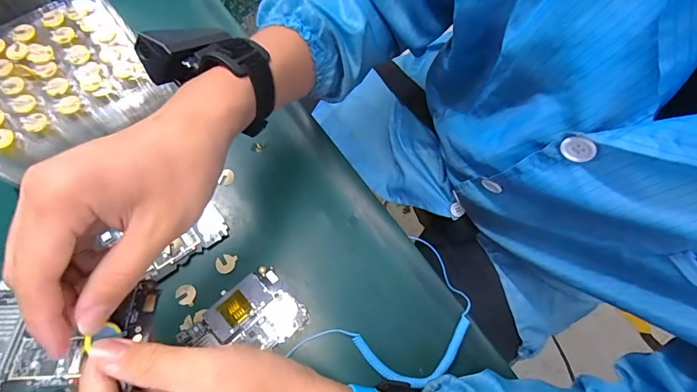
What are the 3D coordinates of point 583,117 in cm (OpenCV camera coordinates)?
(14.2, -4.7, 23.6)

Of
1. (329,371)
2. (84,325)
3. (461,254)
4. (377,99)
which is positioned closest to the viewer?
(84,325)

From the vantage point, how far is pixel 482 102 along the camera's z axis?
1.142 ft

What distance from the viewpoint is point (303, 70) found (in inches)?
12.19

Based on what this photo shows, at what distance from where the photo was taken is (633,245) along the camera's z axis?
0.254m

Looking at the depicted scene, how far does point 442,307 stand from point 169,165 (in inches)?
10.79

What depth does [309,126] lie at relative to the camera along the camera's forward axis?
43.1cm

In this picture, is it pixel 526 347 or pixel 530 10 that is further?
pixel 526 347

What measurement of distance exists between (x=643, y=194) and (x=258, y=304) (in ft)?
0.983

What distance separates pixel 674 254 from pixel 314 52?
0.277m

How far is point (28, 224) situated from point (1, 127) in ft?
0.807

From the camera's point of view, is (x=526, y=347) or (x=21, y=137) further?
(x=526, y=347)

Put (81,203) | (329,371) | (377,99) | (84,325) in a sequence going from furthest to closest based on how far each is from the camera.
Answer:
(377,99) > (329,371) > (84,325) > (81,203)

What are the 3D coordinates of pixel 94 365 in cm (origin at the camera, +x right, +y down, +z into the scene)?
(-13.6, 9.1, 21.0)

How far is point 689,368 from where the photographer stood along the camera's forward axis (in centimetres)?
27.0

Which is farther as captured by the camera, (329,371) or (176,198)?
(329,371)

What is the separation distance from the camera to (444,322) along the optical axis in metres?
0.365

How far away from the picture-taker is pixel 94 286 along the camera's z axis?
21.1 cm

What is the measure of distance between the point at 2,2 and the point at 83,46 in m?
0.154

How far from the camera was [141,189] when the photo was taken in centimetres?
20.7

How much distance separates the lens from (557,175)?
26.9 cm

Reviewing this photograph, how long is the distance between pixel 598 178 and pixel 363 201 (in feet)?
0.679

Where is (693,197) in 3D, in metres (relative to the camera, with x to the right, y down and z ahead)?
(0.185, 0.001, 0.211)
